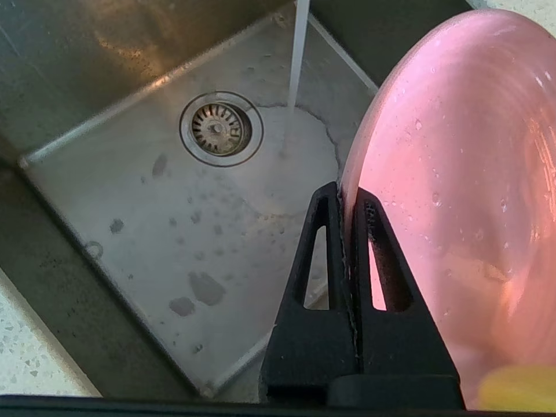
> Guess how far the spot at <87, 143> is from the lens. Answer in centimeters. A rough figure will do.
52 centimeters.
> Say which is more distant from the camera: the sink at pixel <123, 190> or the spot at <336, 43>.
The spot at <336, 43>, I'd say.
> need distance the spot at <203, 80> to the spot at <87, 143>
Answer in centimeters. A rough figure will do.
18 centimeters
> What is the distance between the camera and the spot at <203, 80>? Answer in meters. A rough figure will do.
It's roughly 0.57 meters from the lens.
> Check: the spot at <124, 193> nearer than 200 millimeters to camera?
No
